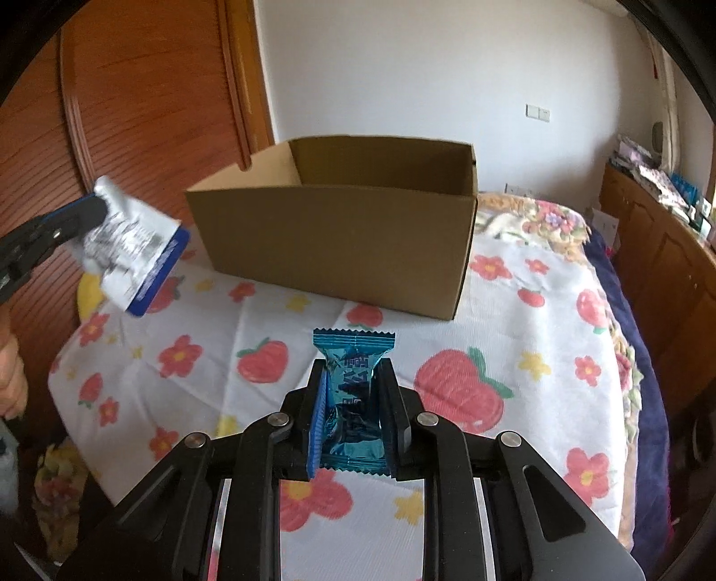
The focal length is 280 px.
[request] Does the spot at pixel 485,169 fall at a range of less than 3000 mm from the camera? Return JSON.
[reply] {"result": true}
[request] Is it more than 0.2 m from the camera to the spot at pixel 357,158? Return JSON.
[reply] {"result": true}
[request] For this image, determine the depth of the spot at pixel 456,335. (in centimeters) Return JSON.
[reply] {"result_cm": 23.5}
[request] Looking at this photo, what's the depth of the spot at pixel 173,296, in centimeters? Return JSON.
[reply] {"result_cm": 31.3}
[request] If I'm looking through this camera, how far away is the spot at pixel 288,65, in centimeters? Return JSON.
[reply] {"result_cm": 146.4}
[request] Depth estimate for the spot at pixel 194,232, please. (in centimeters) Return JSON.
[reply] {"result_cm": 45.3}
